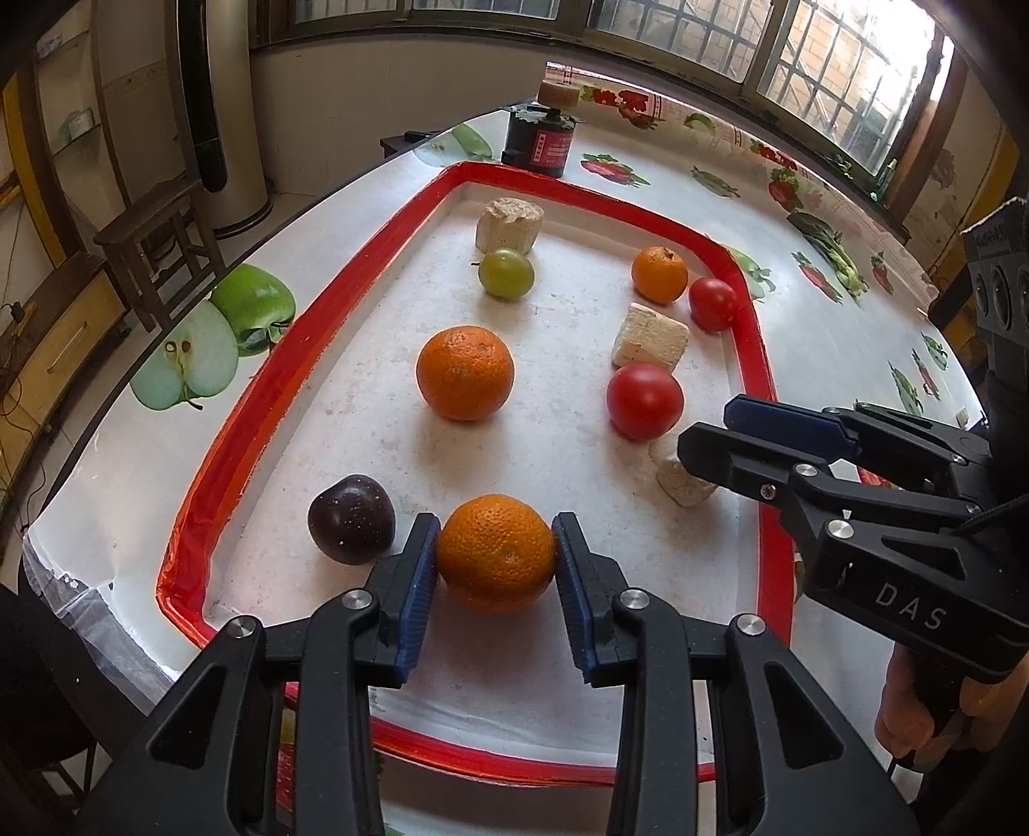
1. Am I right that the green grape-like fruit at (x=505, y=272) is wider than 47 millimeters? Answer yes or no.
no
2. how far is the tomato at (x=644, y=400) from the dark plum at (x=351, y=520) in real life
approximately 11.1 centimeters
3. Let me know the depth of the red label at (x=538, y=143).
approximately 26.8 centimeters
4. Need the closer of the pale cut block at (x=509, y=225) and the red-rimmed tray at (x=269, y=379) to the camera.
the red-rimmed tray
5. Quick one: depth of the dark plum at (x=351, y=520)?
approximately 10.6 centimeters
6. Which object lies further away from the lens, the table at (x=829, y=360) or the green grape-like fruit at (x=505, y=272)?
the table
